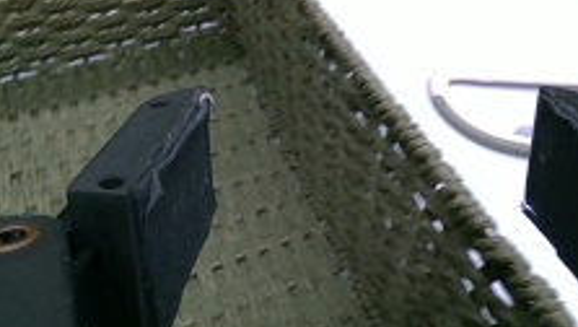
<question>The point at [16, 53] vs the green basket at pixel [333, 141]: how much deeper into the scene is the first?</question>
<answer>13.7 cm.</answer>
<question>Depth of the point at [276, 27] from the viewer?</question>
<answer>26.8 cm.</answer>
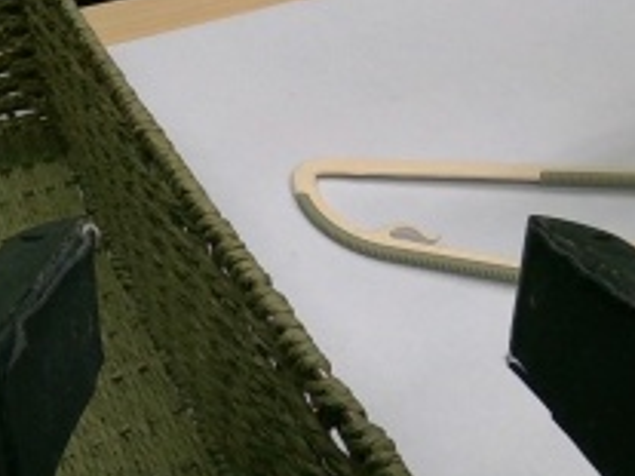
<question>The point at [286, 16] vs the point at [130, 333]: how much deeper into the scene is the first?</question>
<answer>22.4 cm.</answer>
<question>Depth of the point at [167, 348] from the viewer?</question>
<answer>26.0 cm.</answer>
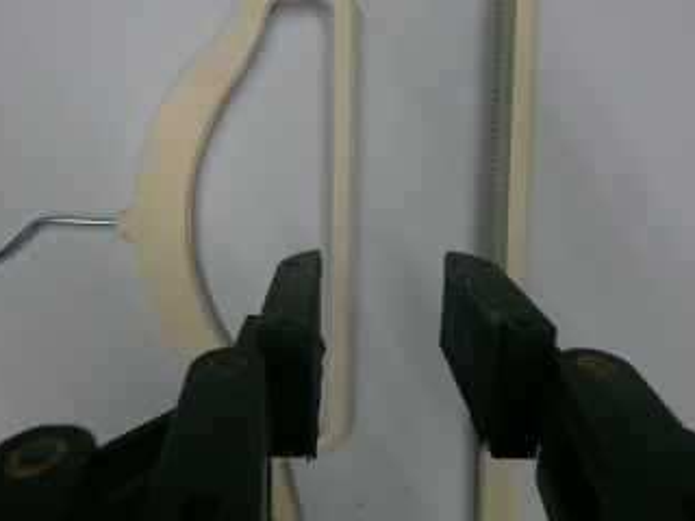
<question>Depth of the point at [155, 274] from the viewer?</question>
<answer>15.8 cm.</answer>
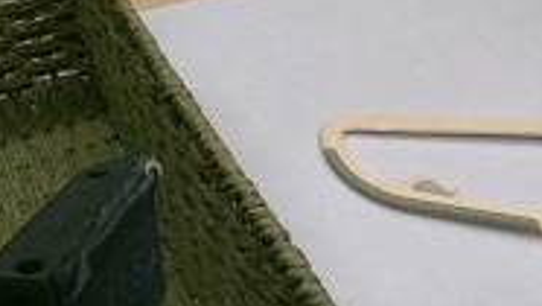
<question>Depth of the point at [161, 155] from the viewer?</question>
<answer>25.1 cm.</answer>
